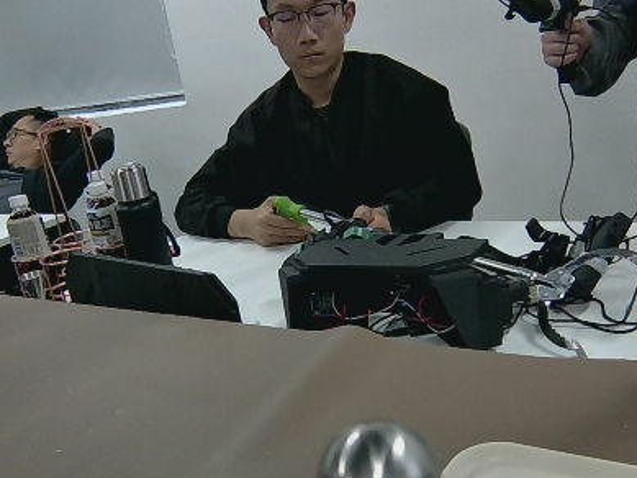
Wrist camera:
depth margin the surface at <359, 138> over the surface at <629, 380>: 102.9 centimetres
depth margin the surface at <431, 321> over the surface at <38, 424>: 24.4 centimetres
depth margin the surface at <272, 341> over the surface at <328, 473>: 69.1 centimetres
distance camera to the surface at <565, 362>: 65.5 centimetres
